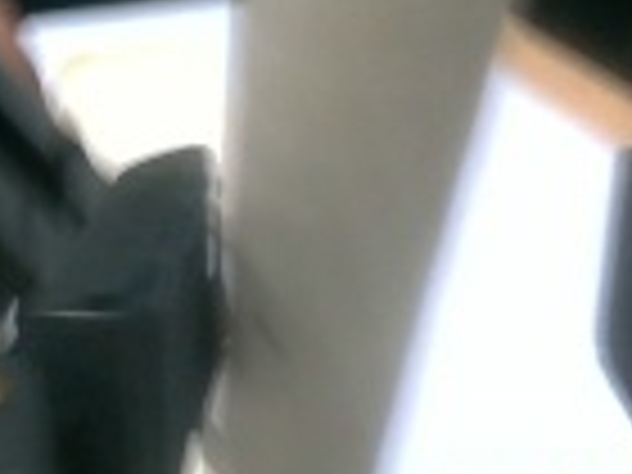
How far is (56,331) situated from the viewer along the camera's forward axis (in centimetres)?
7.1

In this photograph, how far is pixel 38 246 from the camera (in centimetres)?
16.5

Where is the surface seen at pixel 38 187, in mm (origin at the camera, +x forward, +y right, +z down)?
(174, -49, -9)

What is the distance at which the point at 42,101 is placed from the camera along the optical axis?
0.585ft

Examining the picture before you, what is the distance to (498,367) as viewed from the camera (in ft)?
1.300

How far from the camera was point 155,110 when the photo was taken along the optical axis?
526 mm

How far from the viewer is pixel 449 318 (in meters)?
0.417

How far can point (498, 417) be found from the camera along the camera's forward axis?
372 millimetres

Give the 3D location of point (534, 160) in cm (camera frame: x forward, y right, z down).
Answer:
(53.7, 12.1, -4.3)

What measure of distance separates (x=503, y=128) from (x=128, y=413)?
1.684 ft

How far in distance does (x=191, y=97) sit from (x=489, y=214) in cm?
17.8

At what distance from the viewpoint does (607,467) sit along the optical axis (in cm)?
35.9

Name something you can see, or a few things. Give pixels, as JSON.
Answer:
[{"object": "handle", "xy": [376, 155]}]

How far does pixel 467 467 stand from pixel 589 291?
0.429 ft
